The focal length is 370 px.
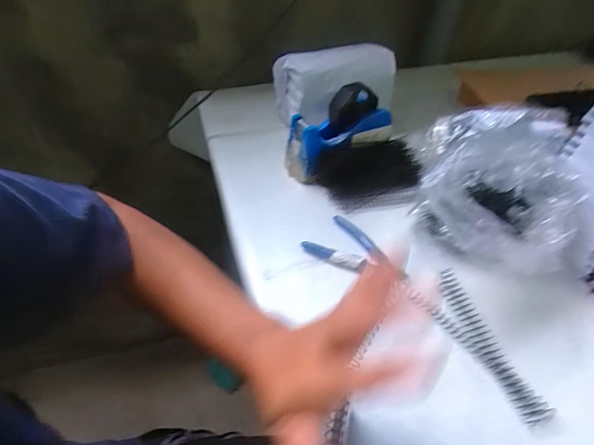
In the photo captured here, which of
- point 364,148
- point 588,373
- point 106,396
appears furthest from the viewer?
point 106,396

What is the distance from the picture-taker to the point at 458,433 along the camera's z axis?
31.3cm

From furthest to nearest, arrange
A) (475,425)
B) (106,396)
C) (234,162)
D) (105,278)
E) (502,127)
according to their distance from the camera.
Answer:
(106,396)
(234,162)
(502,127)
(475,425)
(105,278)

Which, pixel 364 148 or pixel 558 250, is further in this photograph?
pixel 364 148

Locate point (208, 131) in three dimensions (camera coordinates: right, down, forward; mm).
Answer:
(-149, -153, 615)

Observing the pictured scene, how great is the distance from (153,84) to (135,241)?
60.6 cm

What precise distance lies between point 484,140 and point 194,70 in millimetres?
590

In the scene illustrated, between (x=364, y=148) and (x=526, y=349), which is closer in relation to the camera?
(x=526, y=349)

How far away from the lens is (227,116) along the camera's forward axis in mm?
663

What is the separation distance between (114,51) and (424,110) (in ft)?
2.091

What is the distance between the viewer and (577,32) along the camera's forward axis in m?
1.006

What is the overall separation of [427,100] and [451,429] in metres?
0.645

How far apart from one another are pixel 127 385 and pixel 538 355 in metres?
1.090

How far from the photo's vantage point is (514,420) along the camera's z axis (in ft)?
1.061

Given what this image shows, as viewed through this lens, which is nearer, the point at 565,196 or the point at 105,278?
the point at 105,278

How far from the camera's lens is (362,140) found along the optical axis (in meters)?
0.542

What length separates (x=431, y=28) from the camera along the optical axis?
949 millimetres

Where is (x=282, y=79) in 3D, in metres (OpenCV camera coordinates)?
(-0.025, -0.235, 0.598)

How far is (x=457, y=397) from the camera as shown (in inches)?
13.12

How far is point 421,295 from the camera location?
1.319ft

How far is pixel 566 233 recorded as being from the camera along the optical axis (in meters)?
0.396

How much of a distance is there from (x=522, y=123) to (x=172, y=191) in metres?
0.836

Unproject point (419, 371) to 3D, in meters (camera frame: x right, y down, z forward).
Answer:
(0.114, 0.140, 0.344)
